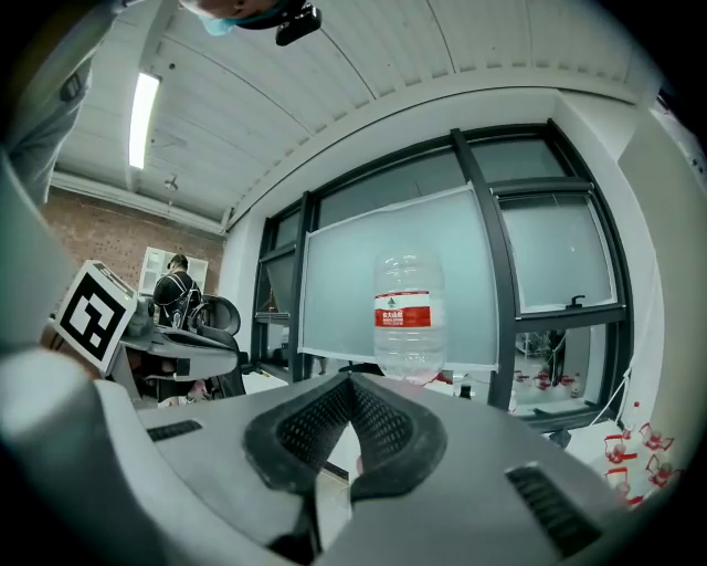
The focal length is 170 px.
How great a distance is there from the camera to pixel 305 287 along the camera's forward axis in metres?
1.592

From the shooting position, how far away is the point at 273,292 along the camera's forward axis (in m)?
1.934

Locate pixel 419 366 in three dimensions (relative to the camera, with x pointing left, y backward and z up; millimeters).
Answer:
(-184, -424, -224)

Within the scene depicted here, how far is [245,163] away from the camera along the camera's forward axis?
1.462 meters

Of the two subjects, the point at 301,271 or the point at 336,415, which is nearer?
the point at 336,415

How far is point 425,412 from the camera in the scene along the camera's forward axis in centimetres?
6.0

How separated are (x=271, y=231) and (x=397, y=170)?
1.842 metres

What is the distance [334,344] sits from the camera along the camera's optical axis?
1.315m

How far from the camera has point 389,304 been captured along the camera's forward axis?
1.540 ft

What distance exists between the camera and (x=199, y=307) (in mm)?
551

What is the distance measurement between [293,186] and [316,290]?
1.230 meters

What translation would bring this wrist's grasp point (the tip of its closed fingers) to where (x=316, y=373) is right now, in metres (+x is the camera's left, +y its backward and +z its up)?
(0.350, -1.371, -0.778)

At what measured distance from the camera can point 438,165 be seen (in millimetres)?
1134

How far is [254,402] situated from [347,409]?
62 mm

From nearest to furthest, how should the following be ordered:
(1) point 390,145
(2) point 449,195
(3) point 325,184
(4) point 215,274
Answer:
(2) point 449,195 < (1) point 390,145 < (3) point 325,184 < (4) point 215,274

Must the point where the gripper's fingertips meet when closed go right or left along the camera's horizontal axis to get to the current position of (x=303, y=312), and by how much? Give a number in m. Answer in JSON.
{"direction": "left", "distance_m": 0.476}

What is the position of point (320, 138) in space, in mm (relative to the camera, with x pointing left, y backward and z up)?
(313, -1271, 1421)

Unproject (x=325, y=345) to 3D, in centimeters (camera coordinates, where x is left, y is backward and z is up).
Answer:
(24.0, -136.1, -50.0)

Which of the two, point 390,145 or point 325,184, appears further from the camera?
point 325,184

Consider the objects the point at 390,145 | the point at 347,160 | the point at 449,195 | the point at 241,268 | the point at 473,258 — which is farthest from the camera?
the point at 241,268

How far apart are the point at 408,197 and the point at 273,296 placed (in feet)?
5.911

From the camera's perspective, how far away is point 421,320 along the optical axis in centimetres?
42.5

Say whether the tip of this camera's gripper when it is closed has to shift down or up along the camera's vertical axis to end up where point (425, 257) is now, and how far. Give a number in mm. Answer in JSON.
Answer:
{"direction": "up", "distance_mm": 143}

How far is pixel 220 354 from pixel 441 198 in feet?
4.515

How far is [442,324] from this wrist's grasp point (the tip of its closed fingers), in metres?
0.434

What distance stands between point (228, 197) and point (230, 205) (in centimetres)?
20.0

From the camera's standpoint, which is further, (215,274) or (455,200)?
(215,274)
